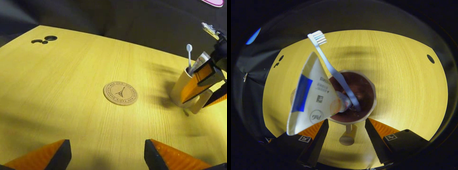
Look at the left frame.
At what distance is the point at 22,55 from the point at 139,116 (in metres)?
0.410

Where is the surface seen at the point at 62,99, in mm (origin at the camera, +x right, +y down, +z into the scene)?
(-113, 38, 319)

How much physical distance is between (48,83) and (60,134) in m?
0.158

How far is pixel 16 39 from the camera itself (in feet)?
1.614

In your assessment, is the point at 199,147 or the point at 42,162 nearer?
the point at 42,162

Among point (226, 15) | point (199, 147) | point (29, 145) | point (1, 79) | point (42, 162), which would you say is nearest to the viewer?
point (42, 162)

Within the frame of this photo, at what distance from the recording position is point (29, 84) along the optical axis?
0.329m

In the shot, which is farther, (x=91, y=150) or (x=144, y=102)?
(x=144, y=102)

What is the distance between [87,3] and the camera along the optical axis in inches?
20.53

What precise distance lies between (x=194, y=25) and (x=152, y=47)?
228mm

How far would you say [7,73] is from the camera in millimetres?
332

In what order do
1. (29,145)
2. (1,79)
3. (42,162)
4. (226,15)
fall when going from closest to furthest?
(42,162) → (29,145) → (1,79) → (226,15)

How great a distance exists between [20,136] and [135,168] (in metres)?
0.212

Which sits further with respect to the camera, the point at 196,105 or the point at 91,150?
the point at 196,105

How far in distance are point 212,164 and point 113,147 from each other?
0.227m

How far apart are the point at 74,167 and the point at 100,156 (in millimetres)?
50

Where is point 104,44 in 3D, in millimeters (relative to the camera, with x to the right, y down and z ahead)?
(-39, -188, 598)

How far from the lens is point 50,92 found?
32.7cm

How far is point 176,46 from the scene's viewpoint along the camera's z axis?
617 millimetres

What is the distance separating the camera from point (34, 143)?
219 millimetres

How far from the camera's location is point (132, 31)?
606 millimetres

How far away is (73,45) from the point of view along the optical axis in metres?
0.538

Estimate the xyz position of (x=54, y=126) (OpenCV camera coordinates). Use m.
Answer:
(-0.111, 0.090, 0.259)
